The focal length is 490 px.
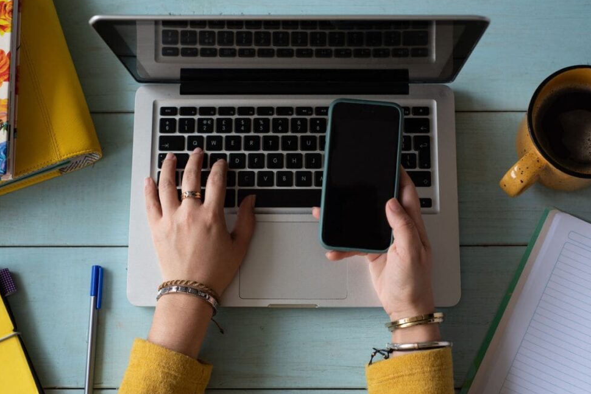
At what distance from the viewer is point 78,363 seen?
654mm

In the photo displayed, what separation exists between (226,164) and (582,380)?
524 mm

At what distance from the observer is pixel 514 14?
0.71 meters

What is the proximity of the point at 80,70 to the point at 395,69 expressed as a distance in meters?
0.46

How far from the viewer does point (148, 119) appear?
67 centimetres

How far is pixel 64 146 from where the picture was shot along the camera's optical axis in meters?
0.65

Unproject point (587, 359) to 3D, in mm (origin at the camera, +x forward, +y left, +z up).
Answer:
(606, -364, -203)

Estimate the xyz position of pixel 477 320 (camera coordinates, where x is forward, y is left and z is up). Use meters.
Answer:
(0.65, -0.24, -0.16)

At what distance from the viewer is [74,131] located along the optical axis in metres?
0.66

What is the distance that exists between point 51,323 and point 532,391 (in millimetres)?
631

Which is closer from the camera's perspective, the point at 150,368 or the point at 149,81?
the point at 150,368

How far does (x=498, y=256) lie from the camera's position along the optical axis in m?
0.66

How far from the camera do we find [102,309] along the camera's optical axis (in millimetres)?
665

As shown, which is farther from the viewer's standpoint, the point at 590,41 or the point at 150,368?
the point at 590,41

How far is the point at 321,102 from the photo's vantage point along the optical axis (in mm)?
661

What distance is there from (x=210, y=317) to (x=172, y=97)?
300 mm

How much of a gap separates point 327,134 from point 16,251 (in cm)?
46

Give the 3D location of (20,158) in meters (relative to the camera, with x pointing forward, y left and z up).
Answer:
(0.64, 0.36, 0.05)

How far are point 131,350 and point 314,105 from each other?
40 cm

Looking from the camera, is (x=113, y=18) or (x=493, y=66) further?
(x=493, y=66)

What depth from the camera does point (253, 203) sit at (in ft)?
2.10
